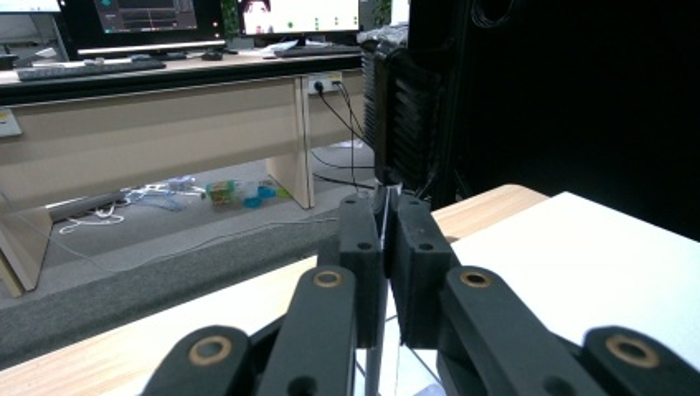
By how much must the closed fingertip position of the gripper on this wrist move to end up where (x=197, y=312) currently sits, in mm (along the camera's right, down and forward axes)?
(-178, 119, 281)

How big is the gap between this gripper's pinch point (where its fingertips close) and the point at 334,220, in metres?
1.705

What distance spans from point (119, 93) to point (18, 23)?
3.280 metres

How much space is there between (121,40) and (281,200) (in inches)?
40.70

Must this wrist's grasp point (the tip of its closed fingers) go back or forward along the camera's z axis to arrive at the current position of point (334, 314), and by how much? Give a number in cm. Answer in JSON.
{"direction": "back", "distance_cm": 5.1}

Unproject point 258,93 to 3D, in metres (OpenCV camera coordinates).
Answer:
(-0.383, -0.443, 1.504)

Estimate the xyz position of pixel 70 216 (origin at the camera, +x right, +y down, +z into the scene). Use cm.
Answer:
(-144.7, 9.6, 184.0)

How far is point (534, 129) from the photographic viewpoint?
3.792 feet

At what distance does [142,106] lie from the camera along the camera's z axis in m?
1.310

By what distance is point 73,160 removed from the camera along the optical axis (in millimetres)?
1266

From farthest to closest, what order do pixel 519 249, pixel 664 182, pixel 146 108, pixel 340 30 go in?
1. pixel 340 30
2. pixel 146 108
3. pixel 664 182
4. pixel 519 249

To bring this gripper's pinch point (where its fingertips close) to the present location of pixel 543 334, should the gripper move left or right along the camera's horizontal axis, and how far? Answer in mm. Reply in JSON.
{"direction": "right", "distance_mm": 21}

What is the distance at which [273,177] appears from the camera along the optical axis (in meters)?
2.150

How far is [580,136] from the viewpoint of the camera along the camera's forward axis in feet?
3.394

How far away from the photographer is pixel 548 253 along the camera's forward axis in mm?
442

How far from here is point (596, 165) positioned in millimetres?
1013

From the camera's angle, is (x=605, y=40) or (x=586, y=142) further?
(x=586, y=142)

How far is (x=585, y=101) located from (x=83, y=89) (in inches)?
50.65

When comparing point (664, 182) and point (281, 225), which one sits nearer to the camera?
point (664, 182)

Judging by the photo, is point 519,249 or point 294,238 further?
point 294,238

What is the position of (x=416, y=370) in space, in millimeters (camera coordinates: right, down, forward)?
(57, 147, 304)

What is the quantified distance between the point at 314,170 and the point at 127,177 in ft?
3.727

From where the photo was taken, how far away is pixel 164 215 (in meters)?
1.865

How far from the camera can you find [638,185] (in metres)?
0.936

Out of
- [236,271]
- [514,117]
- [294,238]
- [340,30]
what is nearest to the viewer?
[514,117]

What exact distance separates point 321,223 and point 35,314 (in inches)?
45.00

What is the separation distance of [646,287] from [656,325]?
0.058 m
